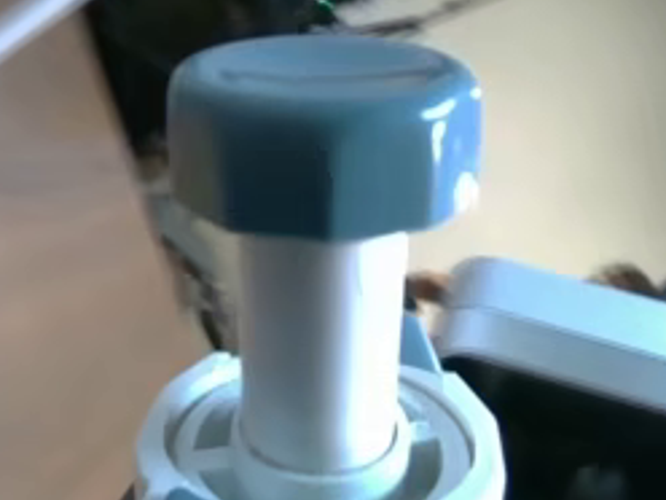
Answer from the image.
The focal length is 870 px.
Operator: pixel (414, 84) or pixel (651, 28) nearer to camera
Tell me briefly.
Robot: Pixel (414, 84).
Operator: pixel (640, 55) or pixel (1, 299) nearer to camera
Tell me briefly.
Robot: Pixel (1, 299).
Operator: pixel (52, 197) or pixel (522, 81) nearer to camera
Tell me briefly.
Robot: Pixel (52, 197).
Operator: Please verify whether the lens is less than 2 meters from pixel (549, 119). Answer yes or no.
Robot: No.
